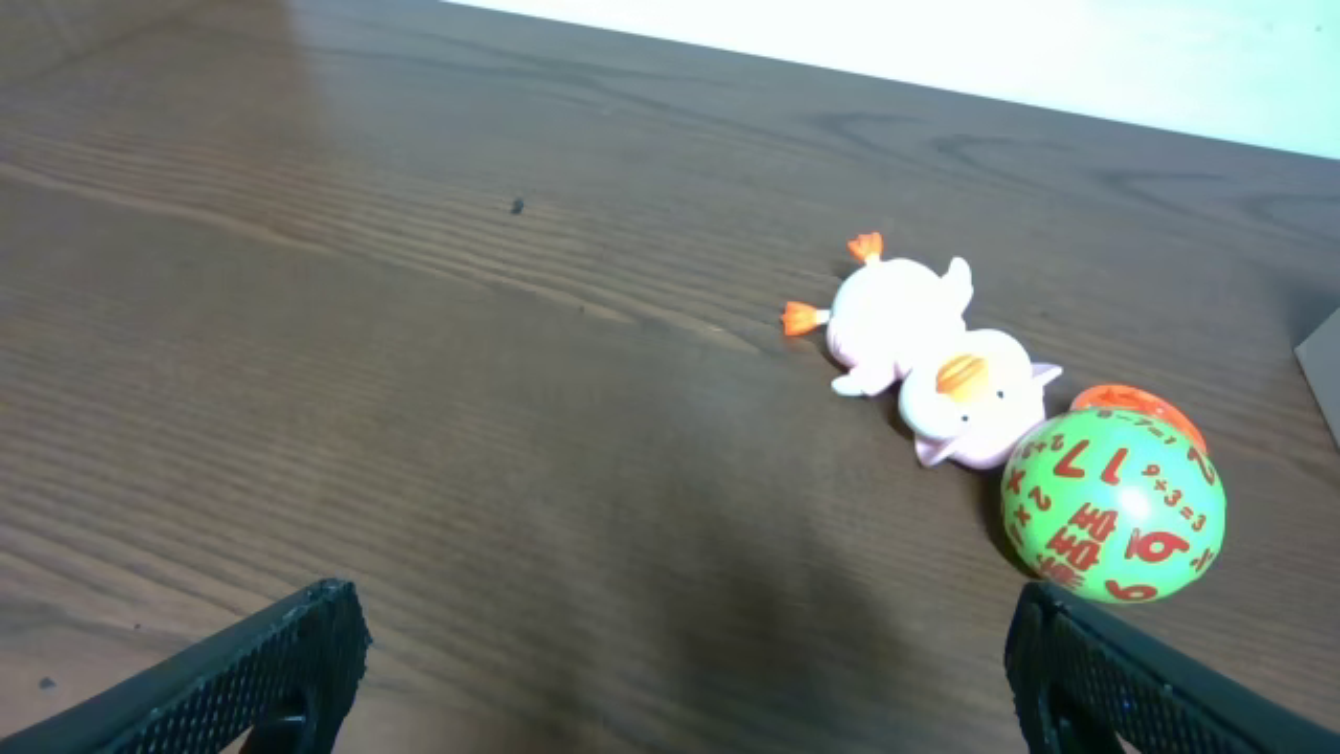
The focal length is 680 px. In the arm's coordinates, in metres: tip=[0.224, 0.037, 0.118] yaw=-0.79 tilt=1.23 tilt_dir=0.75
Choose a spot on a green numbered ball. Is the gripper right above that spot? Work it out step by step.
Green numbered ball: at (1114, 489)
Going straight down, the gripper lands: below the picture
Offset right in the picture ≈ 0.142 m
Offset up in the picture ≈ 0.078 m
Picture right, in the arm's axes = (cos(yaw), sin(yaw)) = (cos(-0.79), sin(-0.79)) = (0.704, -0.710)
Picture up, in the arm's axes = (-sin(yaw), cos(yaw)) = (0.710, 0.704)
Move = offset right · picture right + offset up · picture up = 0.142 · (0.704, -0.710) + 0.078 · (0.710, 0.704) = (0.155, -0.046) m
New position = tip + move = (0.224, 0.037) + (0.155, -0.046) = (0.379, -0.009) m
Distance to move = √(0.155² + (-0.046)²) = 0.162 m
Lined up (within 0.02 m)? 0.162 ≥ 0.02, so no
